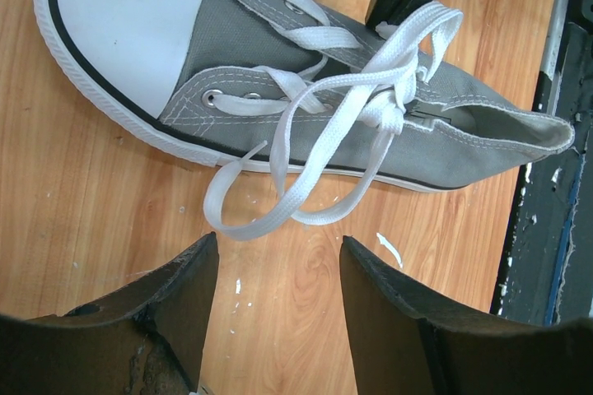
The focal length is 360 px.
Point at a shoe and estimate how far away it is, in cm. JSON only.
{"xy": [226, 77], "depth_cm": 14.2}
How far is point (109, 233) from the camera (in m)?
0.176
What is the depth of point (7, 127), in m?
0.157
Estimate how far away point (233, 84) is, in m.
0.145
